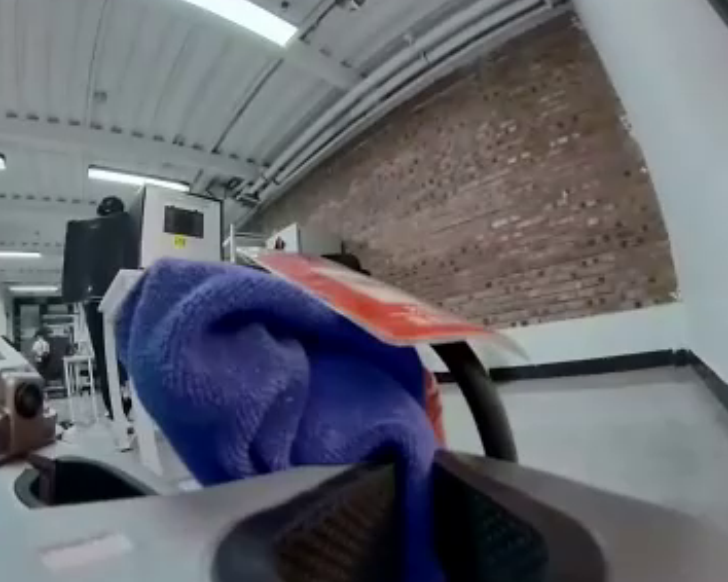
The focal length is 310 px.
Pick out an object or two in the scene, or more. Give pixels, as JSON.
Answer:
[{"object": "blue cloth", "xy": [264, 358]}]

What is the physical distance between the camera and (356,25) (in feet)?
7.08

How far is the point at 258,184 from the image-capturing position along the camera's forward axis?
3851mm

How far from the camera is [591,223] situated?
1.54 meters

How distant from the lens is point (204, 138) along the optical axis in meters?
3.35

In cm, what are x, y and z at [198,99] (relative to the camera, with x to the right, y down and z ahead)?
(-171.1, -188.2, 274.0)

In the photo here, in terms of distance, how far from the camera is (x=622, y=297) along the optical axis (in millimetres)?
1411

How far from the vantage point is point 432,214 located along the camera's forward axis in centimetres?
242.4

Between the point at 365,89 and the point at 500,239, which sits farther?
the point at 365,89

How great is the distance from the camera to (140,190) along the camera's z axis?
1.33 m

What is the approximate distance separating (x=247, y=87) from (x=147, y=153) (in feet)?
4.62

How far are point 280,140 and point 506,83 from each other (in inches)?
106.78

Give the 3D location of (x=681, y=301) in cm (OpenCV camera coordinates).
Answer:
(168.9, 4.9, 114.2)

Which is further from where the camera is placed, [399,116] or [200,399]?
[399,116]

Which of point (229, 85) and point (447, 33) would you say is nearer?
point (447, 33)

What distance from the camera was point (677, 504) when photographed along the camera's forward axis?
32.4 centimetres

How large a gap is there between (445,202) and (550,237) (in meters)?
0.88

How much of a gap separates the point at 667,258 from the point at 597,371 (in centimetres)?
77.9
